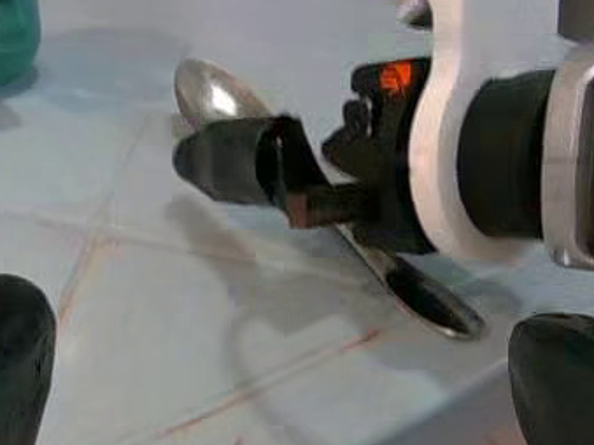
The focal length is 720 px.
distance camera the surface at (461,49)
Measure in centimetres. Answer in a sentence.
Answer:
The camera depth at the surface at (461,49) is 18.4 centimeters.
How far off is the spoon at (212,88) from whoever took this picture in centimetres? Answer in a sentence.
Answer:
The photo places the spoon at (212,88) at a depth of 31.5 centimeters.
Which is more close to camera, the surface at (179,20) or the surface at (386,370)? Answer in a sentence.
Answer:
In the depth comparison of the surface at (179,20) and the surface at (386,370), the closer one is the surface at (386,370).
